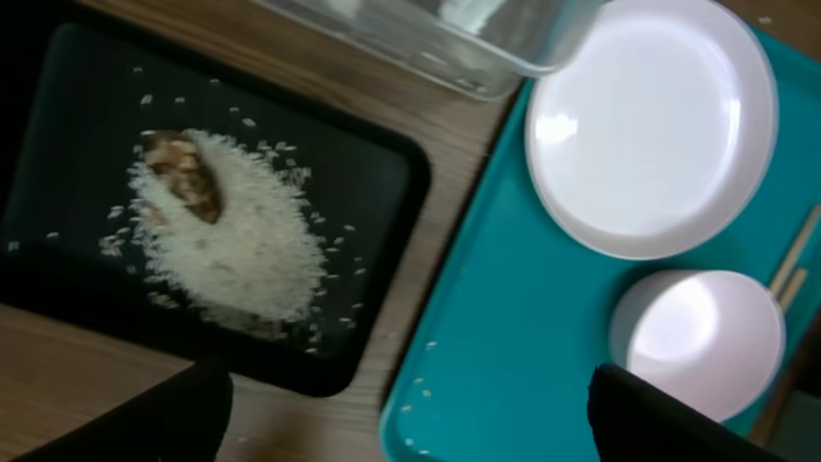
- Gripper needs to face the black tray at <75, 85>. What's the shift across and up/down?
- 8.6 inches to the left, 1.6 inches up
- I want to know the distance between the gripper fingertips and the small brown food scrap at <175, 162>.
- 9.4 inches
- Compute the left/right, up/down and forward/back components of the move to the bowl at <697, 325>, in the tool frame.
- 9.3 inches to the right, 5.8 inches down, 8.0 inches forward
